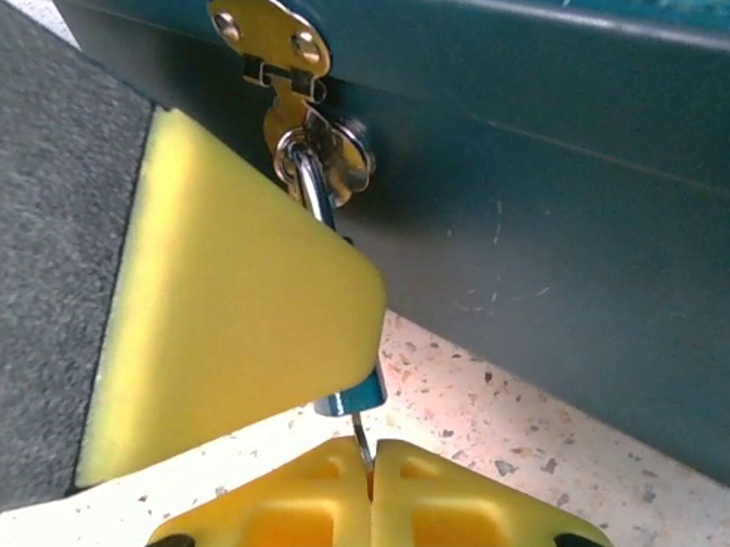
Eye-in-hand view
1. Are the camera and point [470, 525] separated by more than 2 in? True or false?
true
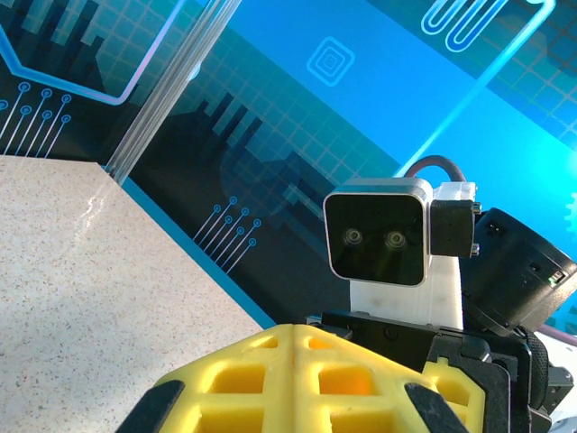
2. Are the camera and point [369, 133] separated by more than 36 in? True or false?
false
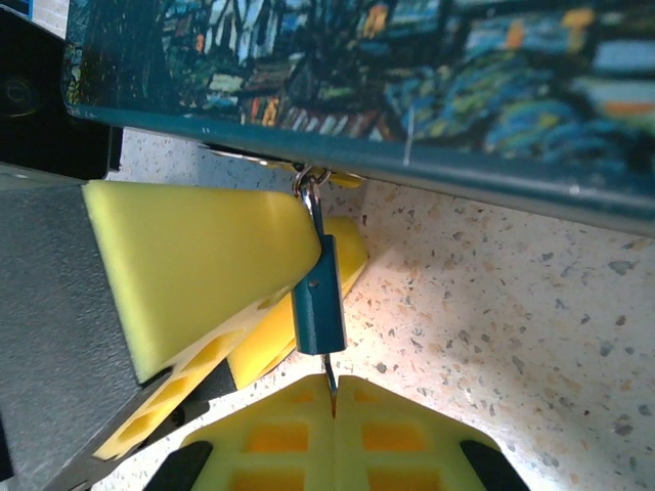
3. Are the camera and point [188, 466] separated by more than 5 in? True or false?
false
